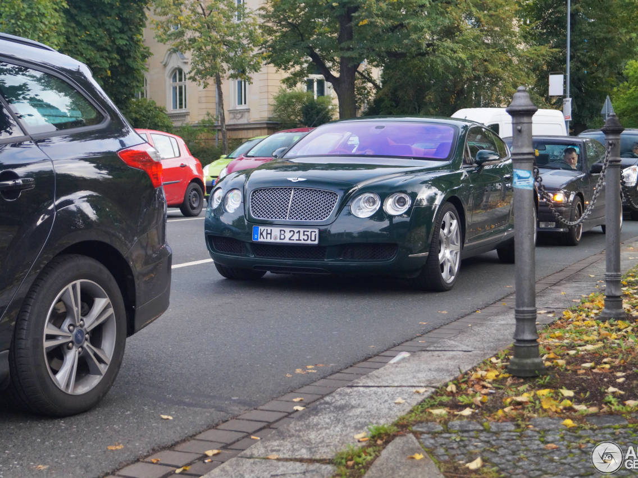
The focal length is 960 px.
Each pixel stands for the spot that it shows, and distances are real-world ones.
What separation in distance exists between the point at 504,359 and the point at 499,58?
3618 centimetres

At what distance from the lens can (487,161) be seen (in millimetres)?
9461

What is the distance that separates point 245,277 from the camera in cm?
899

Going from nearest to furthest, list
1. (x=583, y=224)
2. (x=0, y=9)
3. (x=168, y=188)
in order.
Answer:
1. (x=583, y=224)
2. (x=168, y=188)
3. (x=0, y=9)

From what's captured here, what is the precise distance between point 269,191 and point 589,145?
8.35 m

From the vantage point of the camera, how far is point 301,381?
199 inches

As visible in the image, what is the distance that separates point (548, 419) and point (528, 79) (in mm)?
39467

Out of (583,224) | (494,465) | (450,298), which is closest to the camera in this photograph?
(494,465)

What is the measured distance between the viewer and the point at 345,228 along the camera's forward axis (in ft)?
25.6

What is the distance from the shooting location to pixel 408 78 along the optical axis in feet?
138

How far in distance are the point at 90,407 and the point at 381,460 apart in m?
1.52

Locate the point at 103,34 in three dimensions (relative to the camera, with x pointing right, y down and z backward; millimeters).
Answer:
(-8481, -8040, -37711)

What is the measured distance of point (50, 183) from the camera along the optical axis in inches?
164

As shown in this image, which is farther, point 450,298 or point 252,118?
point 252,118

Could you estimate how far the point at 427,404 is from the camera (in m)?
4.26

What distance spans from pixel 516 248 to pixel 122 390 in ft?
6.97

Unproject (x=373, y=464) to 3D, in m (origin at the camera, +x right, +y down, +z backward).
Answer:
(0.20, 0.82, -3.48)

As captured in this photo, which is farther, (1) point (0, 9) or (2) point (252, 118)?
(2) point (252, 118)

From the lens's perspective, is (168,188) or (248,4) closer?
(168,188)

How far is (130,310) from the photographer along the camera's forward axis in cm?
478

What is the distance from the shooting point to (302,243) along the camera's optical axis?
25.9 ft

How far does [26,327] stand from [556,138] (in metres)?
12.2

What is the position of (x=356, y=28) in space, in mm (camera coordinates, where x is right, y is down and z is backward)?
(1455, -8097, -36913)
